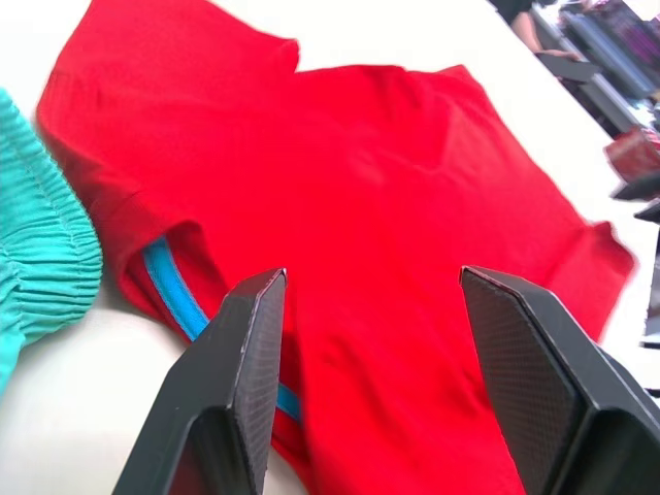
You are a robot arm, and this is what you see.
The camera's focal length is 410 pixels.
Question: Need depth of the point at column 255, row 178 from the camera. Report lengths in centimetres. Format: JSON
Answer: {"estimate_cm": 18.8}

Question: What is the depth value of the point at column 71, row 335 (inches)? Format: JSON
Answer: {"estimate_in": 4.9}

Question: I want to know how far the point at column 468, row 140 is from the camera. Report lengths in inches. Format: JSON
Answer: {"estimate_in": 12.6}

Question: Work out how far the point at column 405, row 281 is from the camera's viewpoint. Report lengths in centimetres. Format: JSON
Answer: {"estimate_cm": 20.0}

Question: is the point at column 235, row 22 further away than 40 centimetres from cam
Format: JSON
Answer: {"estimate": false}

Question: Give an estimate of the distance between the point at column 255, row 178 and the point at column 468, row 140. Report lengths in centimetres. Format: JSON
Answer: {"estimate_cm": 20.3}

